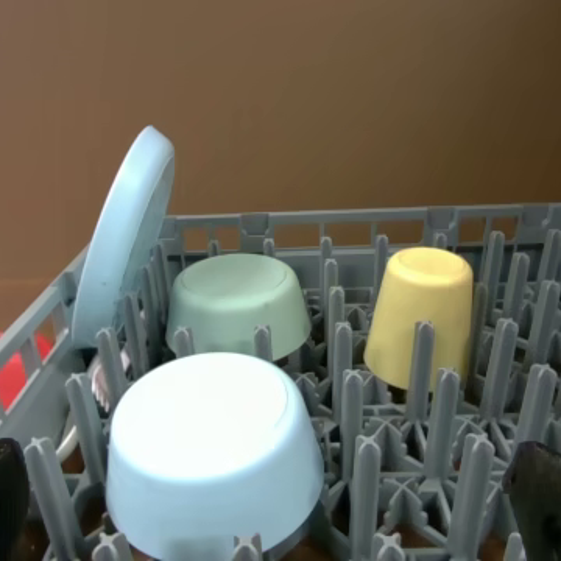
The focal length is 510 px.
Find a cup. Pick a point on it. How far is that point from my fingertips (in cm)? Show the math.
Where the fingertips would meet: pixel (268, 464), depth ≈ 9.5 cm
Cup: pixel (424, 295), depth ≈ 33.2 cm
Ahead = object depth - fingertip depth = 33.2 - 9.5 = 23.7 cm
Right of the fingertips ≈ 10.2 cm
Down from the fingertips ≈ -2.4 cm
Straight-line distance = √(ahead² + right² + down²) = √(23.7² + 10.2² + (-2.4)²) = 25.9 cm
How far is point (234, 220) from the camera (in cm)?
52.4
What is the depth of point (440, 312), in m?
0.334
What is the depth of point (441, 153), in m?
0.584
